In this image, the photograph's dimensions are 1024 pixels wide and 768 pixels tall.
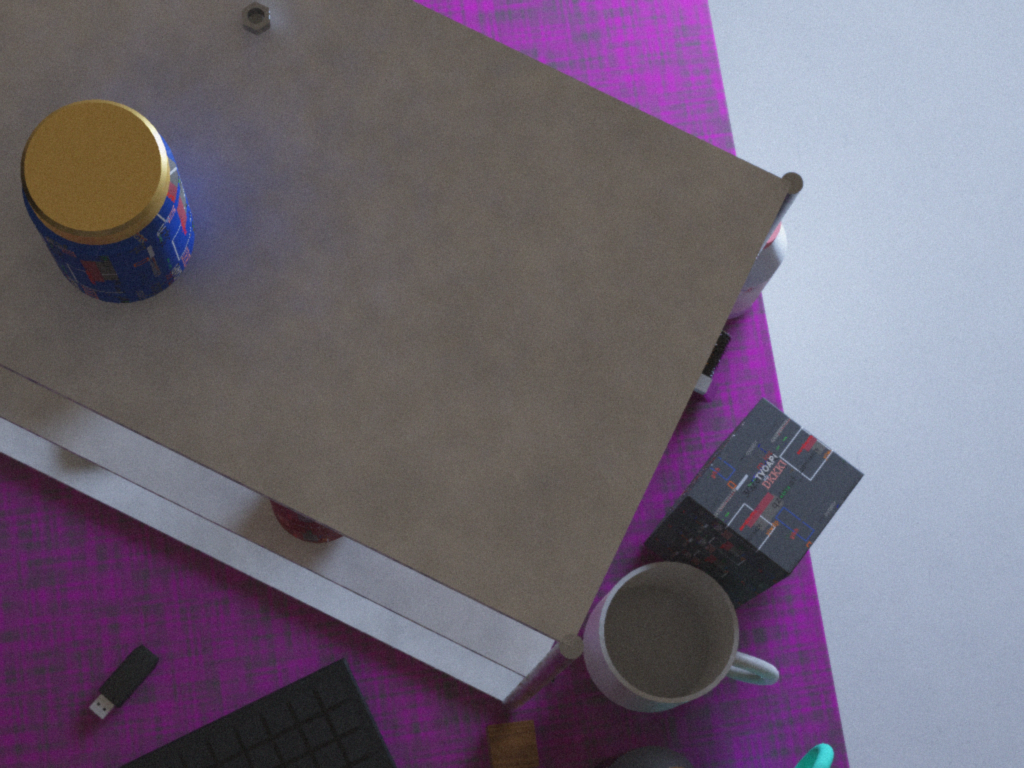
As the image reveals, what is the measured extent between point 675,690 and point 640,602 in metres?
0.06

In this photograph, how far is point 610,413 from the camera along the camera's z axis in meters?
0.89

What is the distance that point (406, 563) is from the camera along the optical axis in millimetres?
866

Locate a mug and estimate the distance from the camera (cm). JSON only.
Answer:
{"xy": [666, 639], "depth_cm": 129.0}

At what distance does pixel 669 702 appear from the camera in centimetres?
118.6

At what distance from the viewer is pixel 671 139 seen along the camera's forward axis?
0.92 metres

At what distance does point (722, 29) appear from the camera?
7.291ft

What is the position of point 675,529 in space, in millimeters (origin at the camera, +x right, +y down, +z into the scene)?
(103, 92, 1208)

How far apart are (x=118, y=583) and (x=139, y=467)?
22.4 cm

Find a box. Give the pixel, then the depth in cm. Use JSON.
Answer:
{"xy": [756, 504], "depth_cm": 112.0}

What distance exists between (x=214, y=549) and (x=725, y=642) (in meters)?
0.34

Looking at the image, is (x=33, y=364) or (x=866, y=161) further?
(x=866, y=161)

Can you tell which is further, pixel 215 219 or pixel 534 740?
pixel 534 740

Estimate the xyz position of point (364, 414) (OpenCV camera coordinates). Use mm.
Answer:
(-68, 14, 880)

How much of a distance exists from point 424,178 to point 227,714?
0.49 metres

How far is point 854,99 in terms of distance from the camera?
7.262 feet

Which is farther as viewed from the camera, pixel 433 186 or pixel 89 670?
pixel 89 670

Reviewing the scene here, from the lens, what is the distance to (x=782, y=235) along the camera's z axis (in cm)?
125.3

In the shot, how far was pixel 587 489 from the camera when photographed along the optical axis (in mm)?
879
